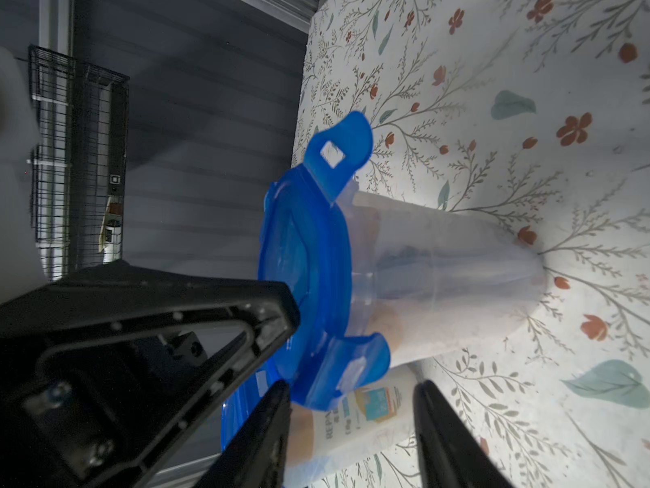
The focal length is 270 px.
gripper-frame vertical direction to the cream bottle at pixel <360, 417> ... down
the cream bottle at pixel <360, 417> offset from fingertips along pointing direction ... 58 mm
